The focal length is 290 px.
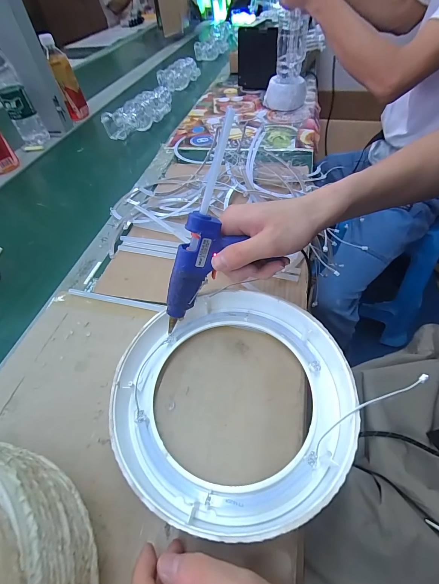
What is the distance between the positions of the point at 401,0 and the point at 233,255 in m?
0.97

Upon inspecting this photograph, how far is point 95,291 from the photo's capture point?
1.268 ft

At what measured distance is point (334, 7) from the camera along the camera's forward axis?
589 millimetres

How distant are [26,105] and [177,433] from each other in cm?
82.2

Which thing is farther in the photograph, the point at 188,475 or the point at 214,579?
the point at 188,475

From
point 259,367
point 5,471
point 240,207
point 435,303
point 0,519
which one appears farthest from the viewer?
point 435,303

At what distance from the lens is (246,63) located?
87.7cm

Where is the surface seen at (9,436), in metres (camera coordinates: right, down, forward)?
(-0.204, 0.141, 0.279)

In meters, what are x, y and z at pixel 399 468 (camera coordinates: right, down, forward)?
(0.192, 0.189, 0.307)

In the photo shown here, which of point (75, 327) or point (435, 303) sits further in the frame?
point (435, 303)

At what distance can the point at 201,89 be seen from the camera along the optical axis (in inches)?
41.61

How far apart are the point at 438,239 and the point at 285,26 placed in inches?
27.05

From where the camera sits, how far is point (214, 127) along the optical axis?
2.396ft

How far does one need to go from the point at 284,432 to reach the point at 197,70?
3.919ft

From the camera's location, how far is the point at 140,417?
264mm

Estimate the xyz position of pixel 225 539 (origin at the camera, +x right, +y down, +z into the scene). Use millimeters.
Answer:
(4, 168, 195)

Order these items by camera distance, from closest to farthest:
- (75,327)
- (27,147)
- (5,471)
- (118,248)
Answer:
(5,471), (75,327), (118,248), (27,147)

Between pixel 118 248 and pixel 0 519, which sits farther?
pixel 118 248

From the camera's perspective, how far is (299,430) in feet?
0.87

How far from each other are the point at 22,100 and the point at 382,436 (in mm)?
962

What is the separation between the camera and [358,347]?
115.0 centimetres

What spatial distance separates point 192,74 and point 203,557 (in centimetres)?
123.8

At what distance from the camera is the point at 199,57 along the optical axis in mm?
1204
